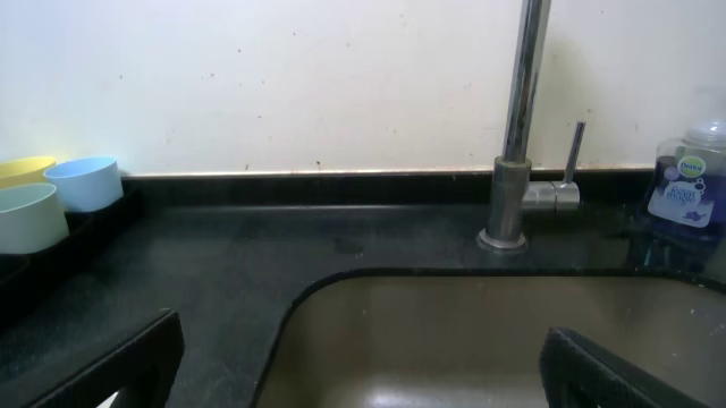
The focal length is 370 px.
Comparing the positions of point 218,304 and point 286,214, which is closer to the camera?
point 218,304

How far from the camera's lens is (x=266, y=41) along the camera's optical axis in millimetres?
447

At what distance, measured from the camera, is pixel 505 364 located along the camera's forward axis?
0.436m

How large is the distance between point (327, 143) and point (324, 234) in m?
0.124

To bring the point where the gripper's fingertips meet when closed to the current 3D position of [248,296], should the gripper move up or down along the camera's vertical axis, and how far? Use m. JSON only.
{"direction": "down", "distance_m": 0.054}

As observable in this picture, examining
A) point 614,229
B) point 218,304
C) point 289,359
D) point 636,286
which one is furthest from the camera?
point 614,229

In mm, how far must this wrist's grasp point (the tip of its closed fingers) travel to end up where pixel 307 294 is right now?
281

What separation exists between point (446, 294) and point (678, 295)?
23.6 cm

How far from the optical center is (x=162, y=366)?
8.9cm

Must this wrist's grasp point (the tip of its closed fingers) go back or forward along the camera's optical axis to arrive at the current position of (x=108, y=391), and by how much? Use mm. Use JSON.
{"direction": "back", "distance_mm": 28}

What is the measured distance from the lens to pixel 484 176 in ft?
1.628

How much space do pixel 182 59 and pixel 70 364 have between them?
47.5 cm

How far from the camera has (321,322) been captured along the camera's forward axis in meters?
0.379

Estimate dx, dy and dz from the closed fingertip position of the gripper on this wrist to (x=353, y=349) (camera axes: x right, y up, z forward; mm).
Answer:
(-9, -124, 317)

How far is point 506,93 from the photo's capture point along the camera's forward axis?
46.2 centimetres

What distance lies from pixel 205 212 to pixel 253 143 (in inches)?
4.92

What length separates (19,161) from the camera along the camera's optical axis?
1.658ft

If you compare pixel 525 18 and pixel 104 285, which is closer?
pixel 525 18

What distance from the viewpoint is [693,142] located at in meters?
0.417

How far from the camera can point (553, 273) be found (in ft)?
1.274

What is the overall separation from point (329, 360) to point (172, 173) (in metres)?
0.343

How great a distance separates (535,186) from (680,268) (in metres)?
0.165

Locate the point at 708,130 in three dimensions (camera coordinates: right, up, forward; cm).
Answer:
(38.2, 8.5, 40.6)

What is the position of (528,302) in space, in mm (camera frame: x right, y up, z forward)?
(181, -102, 401)

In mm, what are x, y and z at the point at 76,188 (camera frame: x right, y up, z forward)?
(-346, 23, 447)

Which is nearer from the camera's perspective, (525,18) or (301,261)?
(525,18)

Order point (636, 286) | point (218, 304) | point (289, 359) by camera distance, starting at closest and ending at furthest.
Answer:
point (289, 359), point (218, 304), point (636, 286)
